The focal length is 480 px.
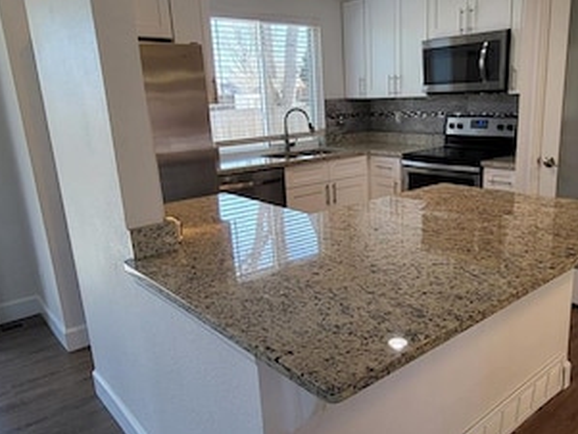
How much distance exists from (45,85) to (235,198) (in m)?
0.87

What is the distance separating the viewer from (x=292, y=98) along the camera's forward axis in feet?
14.6

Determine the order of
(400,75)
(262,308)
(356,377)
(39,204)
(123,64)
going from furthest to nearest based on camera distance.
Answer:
(400,75) > (39,204) > (123,64) > (262,308) > (356,377)

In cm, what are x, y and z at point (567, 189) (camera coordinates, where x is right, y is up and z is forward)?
(173, 17, 275)

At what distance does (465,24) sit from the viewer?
3.46 meters

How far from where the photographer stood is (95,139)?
1.65 meters

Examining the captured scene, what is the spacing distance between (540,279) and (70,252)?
2.57 m

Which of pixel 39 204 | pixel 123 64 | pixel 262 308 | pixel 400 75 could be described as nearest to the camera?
pixel 262 308

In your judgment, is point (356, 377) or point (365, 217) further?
point (365, 217)

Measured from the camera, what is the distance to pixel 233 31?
403 centimetres

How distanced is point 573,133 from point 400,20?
1.88 metres

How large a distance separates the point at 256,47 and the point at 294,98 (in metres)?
0.57

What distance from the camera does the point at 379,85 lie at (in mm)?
4276

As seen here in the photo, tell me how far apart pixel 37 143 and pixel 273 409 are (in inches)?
89.1

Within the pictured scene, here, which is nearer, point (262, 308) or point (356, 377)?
point (356, 377)

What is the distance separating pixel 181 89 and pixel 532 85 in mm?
2139

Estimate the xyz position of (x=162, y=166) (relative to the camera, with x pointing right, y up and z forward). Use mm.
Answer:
(-723, 303, 2990)

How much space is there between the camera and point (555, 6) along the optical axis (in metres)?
2.59

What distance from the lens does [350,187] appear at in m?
4.16

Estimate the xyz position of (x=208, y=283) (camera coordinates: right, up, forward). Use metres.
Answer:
(-0.20, -0.18, 1.31)

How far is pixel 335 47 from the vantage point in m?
4.50

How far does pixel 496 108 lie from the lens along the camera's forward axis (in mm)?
3765

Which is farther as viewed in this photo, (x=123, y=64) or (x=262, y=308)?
(x=123, y=64)
